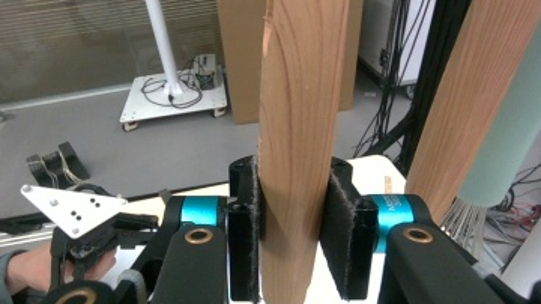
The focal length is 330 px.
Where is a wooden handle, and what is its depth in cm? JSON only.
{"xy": [305, 18], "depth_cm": 6.7}
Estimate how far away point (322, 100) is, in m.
0.075
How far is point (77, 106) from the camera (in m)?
2.405
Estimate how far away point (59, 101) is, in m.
2.498
